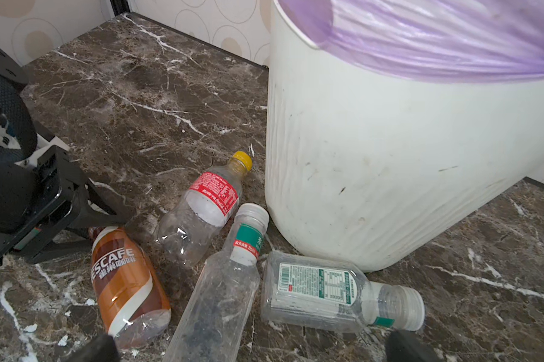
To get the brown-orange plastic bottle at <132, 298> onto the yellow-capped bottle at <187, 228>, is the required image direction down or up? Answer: up
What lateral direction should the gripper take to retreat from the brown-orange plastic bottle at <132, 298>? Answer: right
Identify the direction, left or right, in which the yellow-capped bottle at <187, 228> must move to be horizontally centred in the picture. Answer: right
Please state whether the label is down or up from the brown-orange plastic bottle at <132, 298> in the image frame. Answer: up
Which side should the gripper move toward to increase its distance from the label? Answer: right
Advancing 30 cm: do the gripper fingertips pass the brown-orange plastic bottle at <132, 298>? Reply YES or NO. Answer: YES
